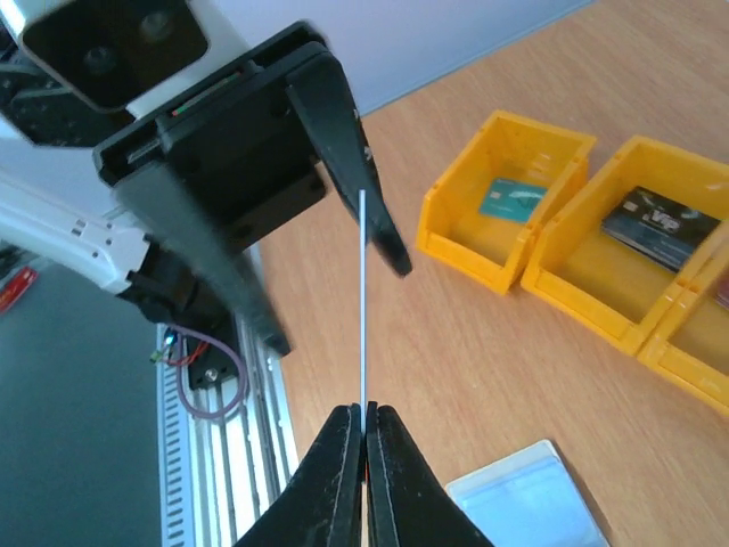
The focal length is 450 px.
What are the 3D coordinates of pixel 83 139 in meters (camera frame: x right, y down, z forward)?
(-0.158, -0.074, 0.253)

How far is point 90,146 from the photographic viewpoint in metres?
0.257

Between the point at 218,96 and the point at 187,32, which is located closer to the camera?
the point at 187,32

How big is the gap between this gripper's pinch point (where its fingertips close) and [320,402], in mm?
418

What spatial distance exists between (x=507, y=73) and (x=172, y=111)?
0.595 metres

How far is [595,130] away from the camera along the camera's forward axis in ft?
1.790

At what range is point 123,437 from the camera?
0.559m

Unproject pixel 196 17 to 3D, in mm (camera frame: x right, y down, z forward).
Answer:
(-48, -73, 129)

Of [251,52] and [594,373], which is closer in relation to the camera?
[251,52]

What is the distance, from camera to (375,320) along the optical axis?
52.2 cm

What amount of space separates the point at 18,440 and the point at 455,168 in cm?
68.7

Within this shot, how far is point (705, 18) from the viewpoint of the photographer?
22.40 inches

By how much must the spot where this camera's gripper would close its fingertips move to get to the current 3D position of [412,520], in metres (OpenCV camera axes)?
(0.006, -0.004, -0.042)

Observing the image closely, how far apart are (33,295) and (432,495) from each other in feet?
3.004

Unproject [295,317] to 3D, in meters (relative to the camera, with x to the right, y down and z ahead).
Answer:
(-0.082, 0.059, 0.563)

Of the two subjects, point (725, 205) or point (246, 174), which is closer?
point (246, 174)

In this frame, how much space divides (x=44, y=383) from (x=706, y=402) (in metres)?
0.802

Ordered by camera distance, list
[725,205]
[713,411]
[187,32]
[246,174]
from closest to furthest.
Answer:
[187,32] < [246,174] < [713,411] < [725,205]

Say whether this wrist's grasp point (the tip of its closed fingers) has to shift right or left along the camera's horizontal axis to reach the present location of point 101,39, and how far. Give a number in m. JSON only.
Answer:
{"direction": "left", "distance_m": 0.069}

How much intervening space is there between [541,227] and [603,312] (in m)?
0.095

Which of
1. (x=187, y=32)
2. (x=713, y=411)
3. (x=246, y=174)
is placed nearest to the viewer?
(x=187, y=32)

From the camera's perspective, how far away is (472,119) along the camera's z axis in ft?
2.048

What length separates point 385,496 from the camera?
2.46 inches

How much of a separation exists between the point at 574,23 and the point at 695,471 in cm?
59.9

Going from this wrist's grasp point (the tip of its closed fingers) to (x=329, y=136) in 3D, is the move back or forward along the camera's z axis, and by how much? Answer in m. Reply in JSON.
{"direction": "forward", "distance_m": 0.069}

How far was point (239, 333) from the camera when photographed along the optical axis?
0.579 metres

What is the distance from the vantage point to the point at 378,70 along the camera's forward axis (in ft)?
2.374
